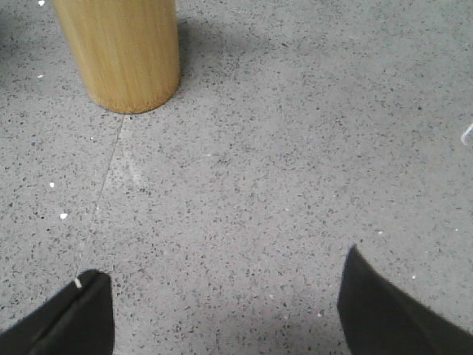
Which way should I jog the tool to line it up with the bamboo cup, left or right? left
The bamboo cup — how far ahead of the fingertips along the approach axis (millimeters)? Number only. 178
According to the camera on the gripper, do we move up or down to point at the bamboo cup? up
